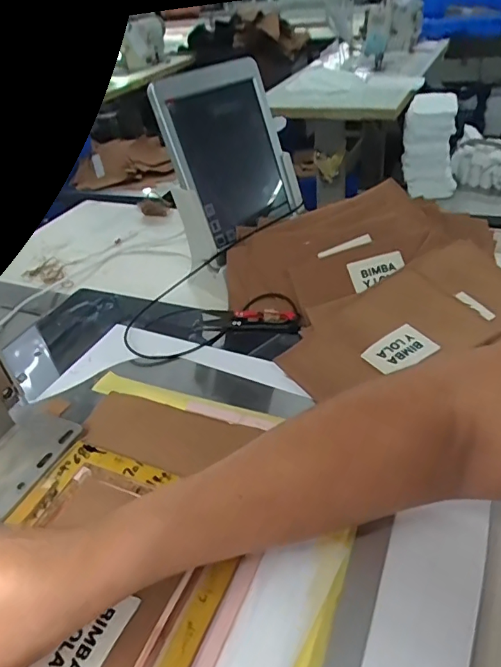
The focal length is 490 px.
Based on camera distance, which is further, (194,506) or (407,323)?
(407,323)

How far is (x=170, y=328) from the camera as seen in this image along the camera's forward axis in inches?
20.90

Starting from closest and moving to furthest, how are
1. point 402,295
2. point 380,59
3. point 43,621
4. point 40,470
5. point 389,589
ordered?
1. point 43,621
2. point 389,589
3. point 40,470
4. point 402,295
5. point 380,59

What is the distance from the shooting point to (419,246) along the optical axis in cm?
52.1

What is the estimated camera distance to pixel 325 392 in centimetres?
42.1

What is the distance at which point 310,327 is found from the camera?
0.482 meters

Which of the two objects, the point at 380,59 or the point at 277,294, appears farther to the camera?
the point at 380,59

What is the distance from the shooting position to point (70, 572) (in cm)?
25.3

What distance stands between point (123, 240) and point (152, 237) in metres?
0.048

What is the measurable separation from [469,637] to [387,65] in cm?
228.4

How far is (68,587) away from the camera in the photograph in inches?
9.85

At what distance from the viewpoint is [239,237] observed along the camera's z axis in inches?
23.15

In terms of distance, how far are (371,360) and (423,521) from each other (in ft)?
0.485

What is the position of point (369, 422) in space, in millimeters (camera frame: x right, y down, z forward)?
(69, 51, 281)

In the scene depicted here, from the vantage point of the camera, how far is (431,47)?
2.347 meters

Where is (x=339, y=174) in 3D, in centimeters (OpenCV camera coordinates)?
(36.6, -65.1, 199.5)

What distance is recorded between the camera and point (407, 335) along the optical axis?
1.467 feet

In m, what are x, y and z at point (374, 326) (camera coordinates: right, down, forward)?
(0.115, -0.007, 0.451)

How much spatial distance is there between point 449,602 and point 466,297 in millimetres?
286

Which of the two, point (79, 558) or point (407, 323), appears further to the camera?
point (407, 323)

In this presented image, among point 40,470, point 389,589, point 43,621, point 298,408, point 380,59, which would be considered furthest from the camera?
point 380,59

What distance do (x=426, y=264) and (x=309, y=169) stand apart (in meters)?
2.193

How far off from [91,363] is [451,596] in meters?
0.370
